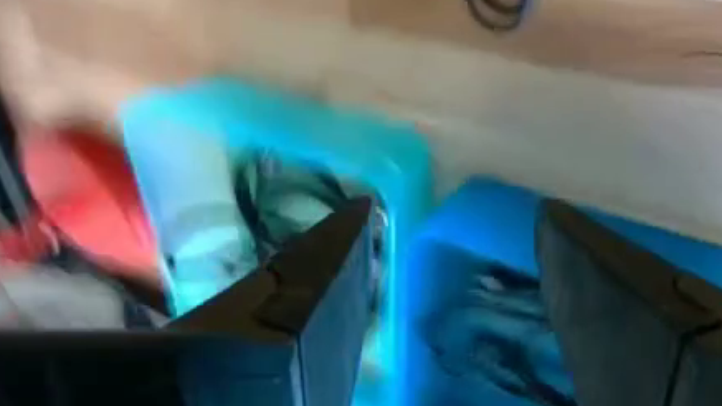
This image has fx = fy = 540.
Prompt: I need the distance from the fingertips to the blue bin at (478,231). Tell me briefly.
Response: 15.2 cm away.

